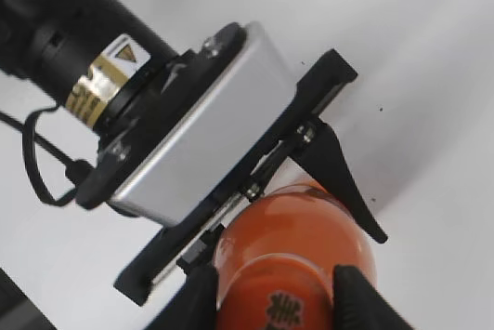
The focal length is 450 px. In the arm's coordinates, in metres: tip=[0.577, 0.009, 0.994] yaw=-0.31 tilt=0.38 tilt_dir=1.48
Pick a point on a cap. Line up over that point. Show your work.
Cap: at (275, 324)
Spot straight below the gripper: (276, 302)
Error right in the image ~ 0.001 m
Error up in the image ~ 0.000 m
Image right, in the arm's axes = (cos(yaw), sin(yaw)) = (cos(-0.31), sin(-0.31)) = (0.952, -0.305)
Image up, in the arm's axes = (-sin(yaw), cos(yaw)) = (0.305, 0.952)
Move = error right * image right + error up * image up = 0.001 * (0.952, -0.305) + 0.000 * (0.305, 0.952) = (0.001, 0.000) m
Goal = tip + move = (0.577, 0.009) + (0.001, 0.000) = (0.578, 0.009) m
Length of the move = sqrt(0.001**2 + 0.000**2) = 0.001 m
Lined up before moving (within 0.02 m)? 0.001 < 0.02, so yes
